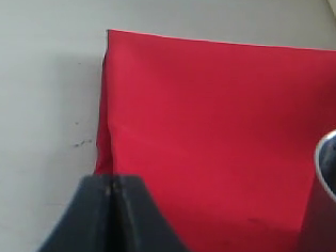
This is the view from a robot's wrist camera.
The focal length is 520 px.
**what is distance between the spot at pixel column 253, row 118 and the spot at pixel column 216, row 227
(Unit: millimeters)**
110 mm

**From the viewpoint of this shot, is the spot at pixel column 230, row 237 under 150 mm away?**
no

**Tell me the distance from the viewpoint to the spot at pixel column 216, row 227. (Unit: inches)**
12.9 in

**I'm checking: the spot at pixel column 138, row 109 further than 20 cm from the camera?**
yes

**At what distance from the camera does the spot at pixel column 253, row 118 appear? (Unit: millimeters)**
407 mm

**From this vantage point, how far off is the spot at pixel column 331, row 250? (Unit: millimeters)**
272 mm

